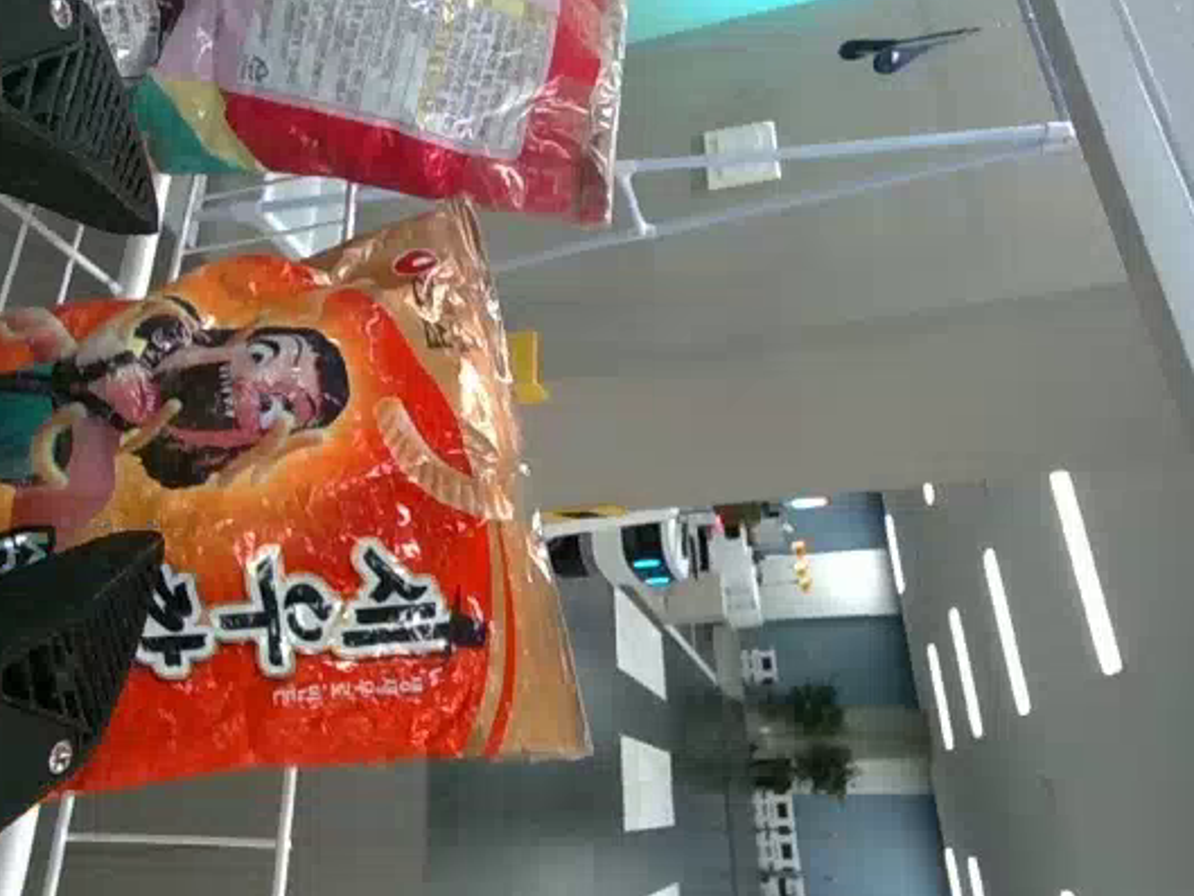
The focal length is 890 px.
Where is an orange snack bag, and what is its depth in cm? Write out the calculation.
Pixel: (303, 418)
Edge pixels: (164, 290), (169, 778)
Size in the image = √((169 − 164)² + (778 − 290)²) = 488 px
True size ≈ 12.6 cm
Distance from the camera = focal length × true size / size in the image = 890 × 12.6 / 488 = 23.0 cm
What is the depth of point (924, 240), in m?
1.314
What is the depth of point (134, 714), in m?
0.219
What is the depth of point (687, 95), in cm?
159.7
